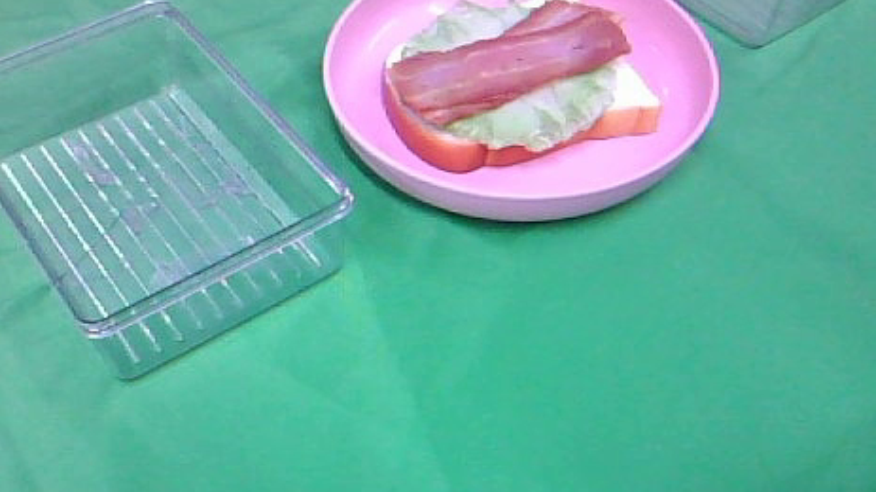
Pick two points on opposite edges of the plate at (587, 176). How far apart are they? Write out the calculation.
Physical span ~ 20.8 cm
Edge pixels: (324, 83), (718, 83)
Span in pixels = 718 - 324 = 394 px
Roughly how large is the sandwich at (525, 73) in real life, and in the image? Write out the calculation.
Physical span ~ 13.5 cm
Edge pixels: (384, 106), (631, 49)
Span in pixels = sqrt((631 - 384)**2 + (106 - 49)**2) = 253 px
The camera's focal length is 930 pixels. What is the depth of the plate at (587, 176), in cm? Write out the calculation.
Distance from the camera = focal length * physical span / span in pixels = 930 * 20.8 / 394 = 49.1 cm
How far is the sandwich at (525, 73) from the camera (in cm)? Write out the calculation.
Distance from the camera = focal length * physical span / span in pixels = 930 * 13.5 / 253 = 49.6 cm
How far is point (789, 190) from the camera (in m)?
0.489
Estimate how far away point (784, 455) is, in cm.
39.9
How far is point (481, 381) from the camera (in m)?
0.421
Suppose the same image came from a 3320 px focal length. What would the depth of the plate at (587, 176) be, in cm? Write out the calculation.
Distance from the camera = focal length * physical span / span in pixels = 3320 * 20.8 / 394 = 175.3 cm
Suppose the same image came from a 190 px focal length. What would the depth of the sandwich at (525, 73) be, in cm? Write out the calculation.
Distance from the camera = focal length * physical span / span in pixels = 190 * 13.5 / 253 = 10.1 cm
